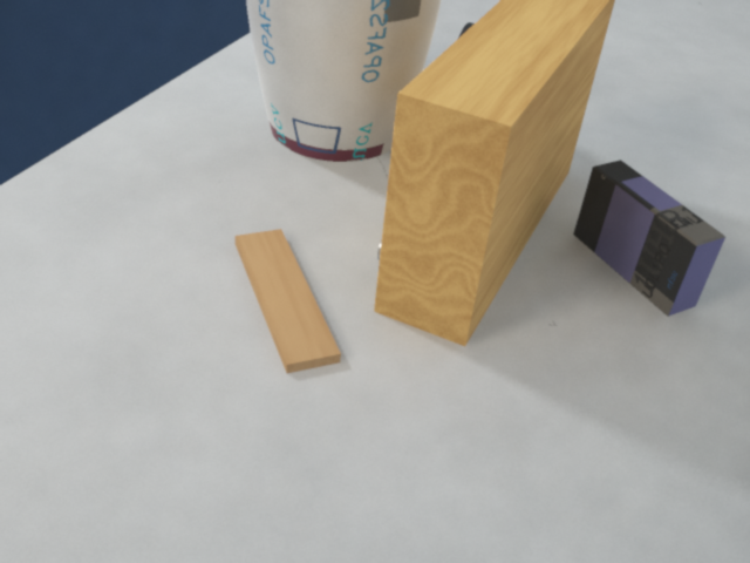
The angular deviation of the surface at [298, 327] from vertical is 90°.
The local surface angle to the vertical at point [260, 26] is 7°.
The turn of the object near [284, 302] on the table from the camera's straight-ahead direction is 25°.
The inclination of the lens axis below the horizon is 39°.
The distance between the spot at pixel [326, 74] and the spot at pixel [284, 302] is 10.6 centimetres.
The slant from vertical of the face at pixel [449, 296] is 0°.
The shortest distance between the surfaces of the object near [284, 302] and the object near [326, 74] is 6.0 centimetres.
